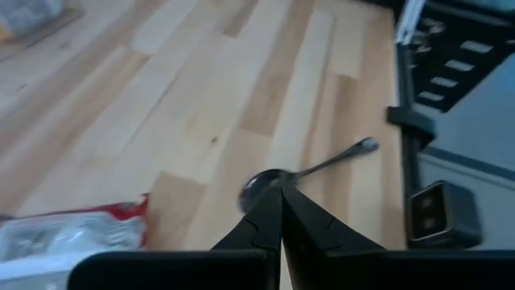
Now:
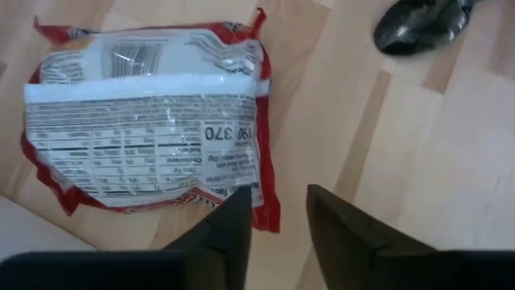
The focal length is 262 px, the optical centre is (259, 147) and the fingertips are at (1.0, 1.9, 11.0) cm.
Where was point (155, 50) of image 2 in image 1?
[53, 232]
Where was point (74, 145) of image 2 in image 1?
out of view
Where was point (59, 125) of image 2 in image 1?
out of view
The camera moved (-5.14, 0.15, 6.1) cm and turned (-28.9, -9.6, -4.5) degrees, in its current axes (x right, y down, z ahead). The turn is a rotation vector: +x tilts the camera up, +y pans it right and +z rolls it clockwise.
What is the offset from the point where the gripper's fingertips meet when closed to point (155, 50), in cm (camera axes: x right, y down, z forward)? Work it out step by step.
In image 1: (53, 232)
Lens distortion: small, but the shift is too small to rely on once the turn is undone
Estimated depth ≈ 12.2 cm
Right of the camera = (x − centre x) × depth ÷ focal length = (155 − 259) × 12.2 ÷ 262 = -4.8 cm
Down from the camera = (y − centre y) × depth ÷ focal length = (50 − 147) × 12.2 ÷ 262 = -4.5 cm
Offset = (right, down, depth) − fingertips = (-4.8, -4.5, 12.2) − (1.0, 1.9, 11.0) = (-5.8, -6.4, 1.2) cm
Between the fingers? no
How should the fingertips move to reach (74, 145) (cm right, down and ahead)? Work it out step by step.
In image 1: out of view, so can't triangulate
Estimated depth ≈ 11.9 cm
Right of the camera = (x − centre x) × depth ÷ focal length = (74 − 259) × 11.9 ÷ 262 = -8.4 cm
Down from the camera = (y − centre y) × depth ÷ focal length = (145 − 147) × 11.9 ÷ 262 = -0.1 cm
Offset = (right, down, depth) − fingertips = (-8.4, -0.1, 11.9) − (1.0, 1.9, 11.0) = (-9.4, -2.0, 0.9) cm
Between the fingers? no
